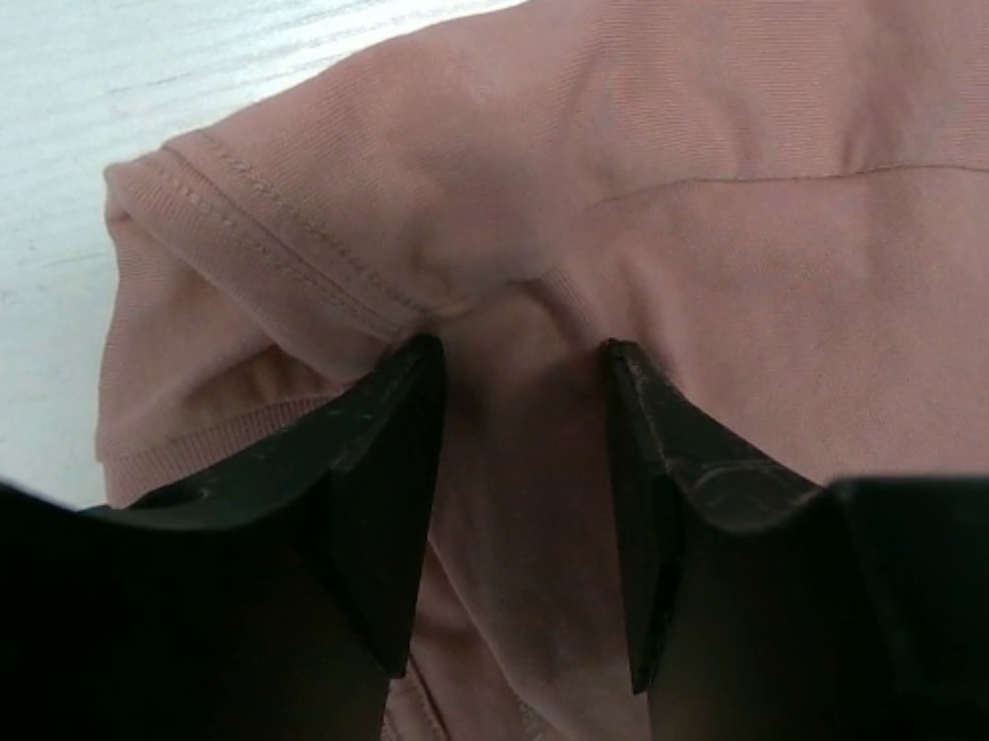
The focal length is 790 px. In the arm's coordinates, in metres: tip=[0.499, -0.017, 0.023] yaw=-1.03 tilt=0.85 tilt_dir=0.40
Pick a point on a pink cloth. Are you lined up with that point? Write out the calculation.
Pink cloth: at (870, 162)
Where the gripper would land if it went straight down: (522, 357)
Error right in the picture: about 0.066 m
Error up in the picture: about 0.036 m
Picture right, in the arm's axes = (cos(yaw), sin(yaw)) = (cos(-1.03), sin(-1.03)) = (0.515, -0.857)
Picture up, in the arm's axes = (-sin(yaw), cos(yaw)) = (0.857, 0.515)
Move = error right * picture right + error up * picture up = 0.066 * (0.515, -0.857) + 0.036 * (0.857, 0.515) = (0.065, -0.038) m
Target = tip + move = (0.499, -0.017) + (0.065, -0.038) = (0.564, -0.055) m
Distance to move = sqrt(0.065^2 + (-0.038)^2) = 0.075 m
Lined up (within 0.02 m)? 0.075 >= 0.02, so no
